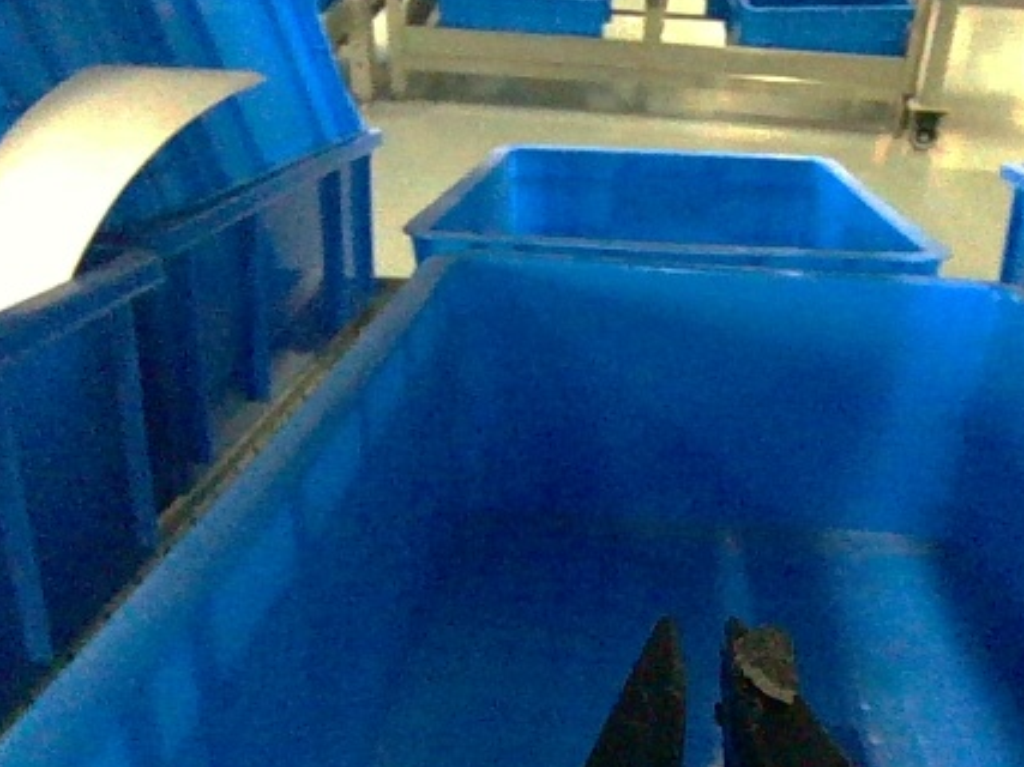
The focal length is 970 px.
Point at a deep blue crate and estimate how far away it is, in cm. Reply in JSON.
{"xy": [643, 207], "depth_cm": 93.9}
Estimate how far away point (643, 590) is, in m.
0.513
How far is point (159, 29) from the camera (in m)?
0.563
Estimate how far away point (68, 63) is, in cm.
51.9
